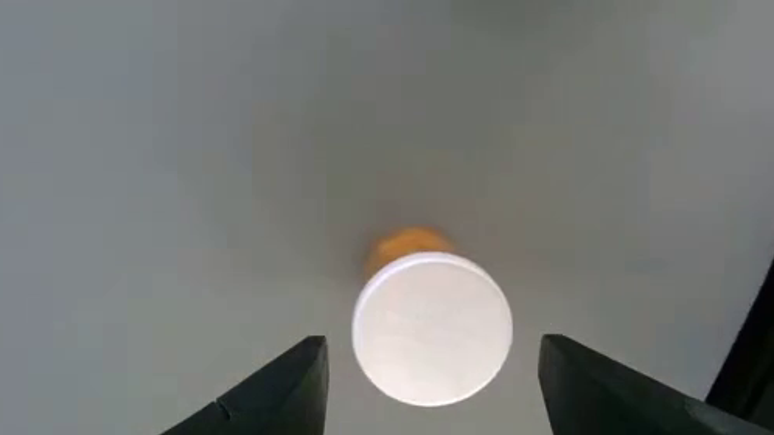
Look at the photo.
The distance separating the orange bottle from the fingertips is 0.04m.
